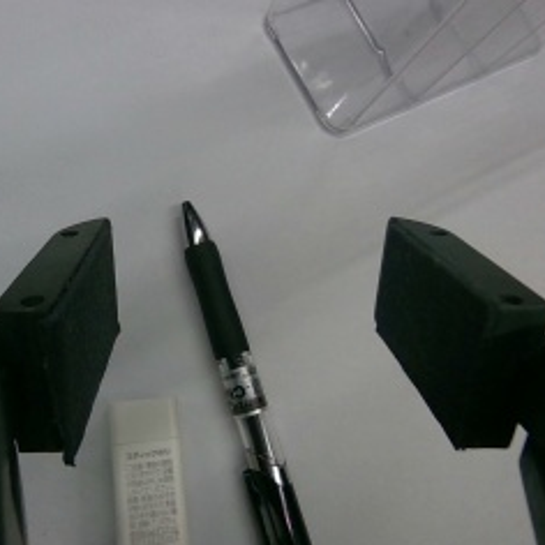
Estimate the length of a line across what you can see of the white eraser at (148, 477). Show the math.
True size: about 1.8 cm
Endpoints: (115, 479), (182, 475)
Size in the image = sqrt((182 - 115)^2 + (479 - 475)^2) = 67 px
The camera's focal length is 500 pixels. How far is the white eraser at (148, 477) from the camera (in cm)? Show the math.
Depth = focal length * true size / size in the image = 500 * 1.8 / 67 = 13.4 cm
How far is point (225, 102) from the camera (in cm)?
19.3
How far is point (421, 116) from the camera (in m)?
0.210
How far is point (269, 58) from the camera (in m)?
0.201
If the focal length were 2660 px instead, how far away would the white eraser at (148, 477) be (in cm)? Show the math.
Depth = focal length * true size / size in the image = 2660 * 1.8 / 67 = 71.5 cm
